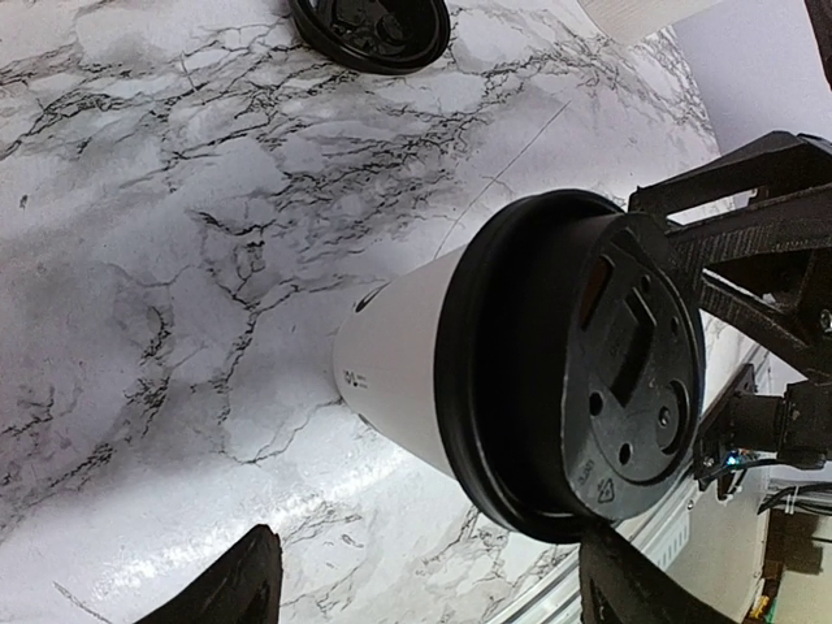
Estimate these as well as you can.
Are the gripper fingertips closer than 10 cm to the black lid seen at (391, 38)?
nope
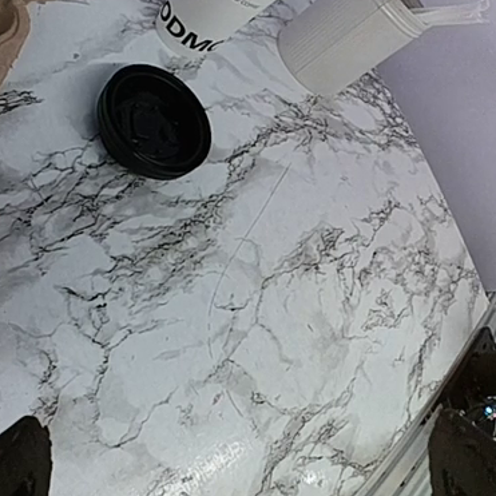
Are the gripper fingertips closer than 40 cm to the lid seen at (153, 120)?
yep
